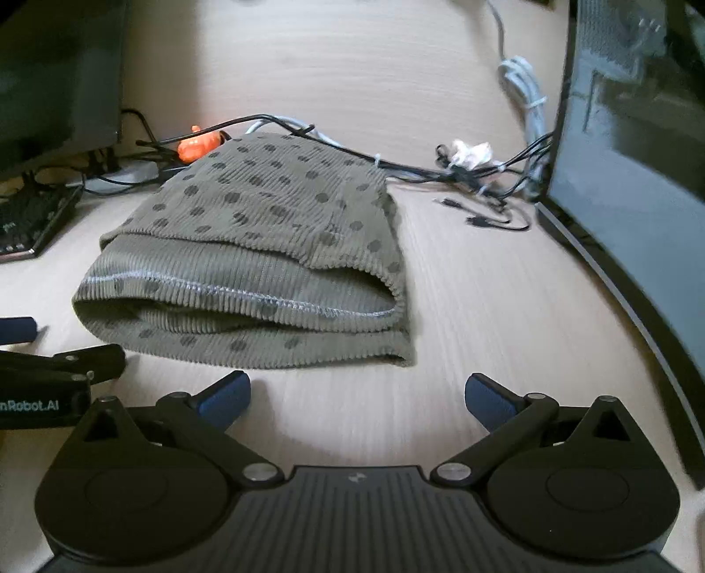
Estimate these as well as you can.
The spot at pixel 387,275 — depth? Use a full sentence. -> From where the picture was taken, the spot at pixel 387,275 is about 161 mm away.
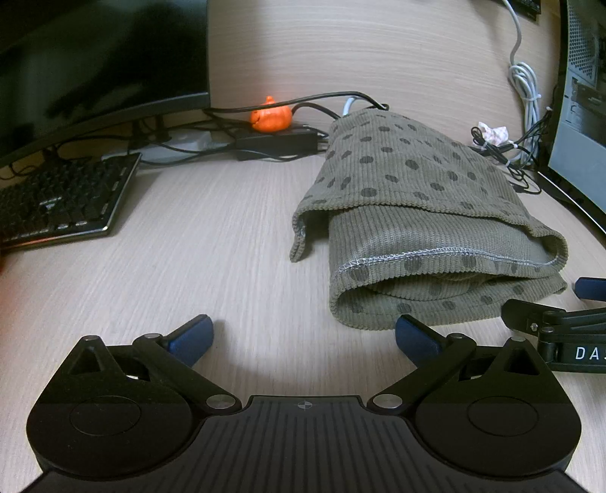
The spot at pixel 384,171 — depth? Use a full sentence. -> From where the picture was taken, the spot at pixel 384,171 is about 170 mm away.
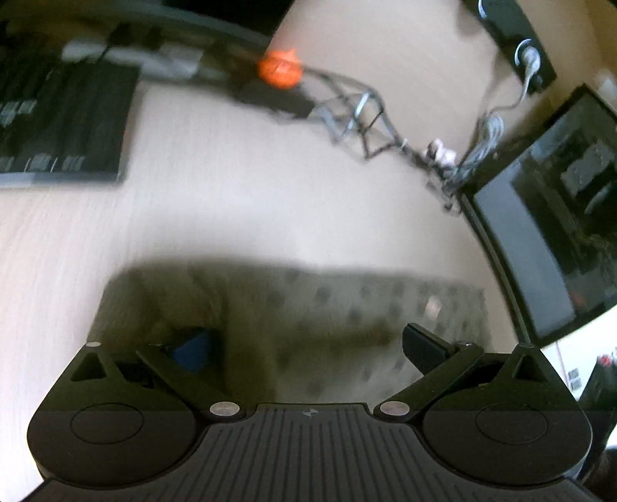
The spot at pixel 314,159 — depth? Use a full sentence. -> From where the picture was taken, the spot at pixel 314,159 is about 381 mm away.
